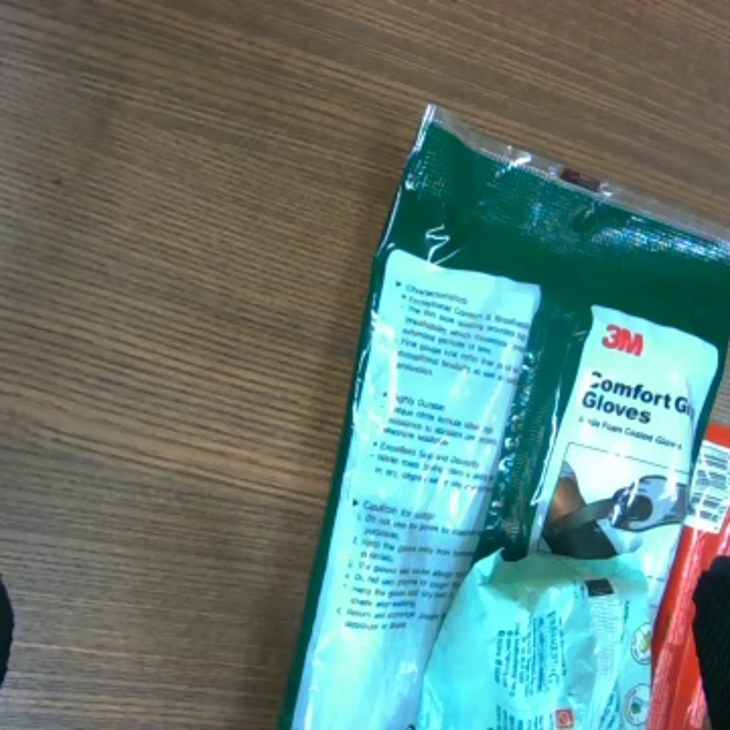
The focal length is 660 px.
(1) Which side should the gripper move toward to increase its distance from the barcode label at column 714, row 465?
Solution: left
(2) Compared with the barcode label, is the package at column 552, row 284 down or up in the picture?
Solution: up
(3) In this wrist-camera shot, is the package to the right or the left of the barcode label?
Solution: left
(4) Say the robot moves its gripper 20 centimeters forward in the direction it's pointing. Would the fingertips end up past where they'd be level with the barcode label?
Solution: yes
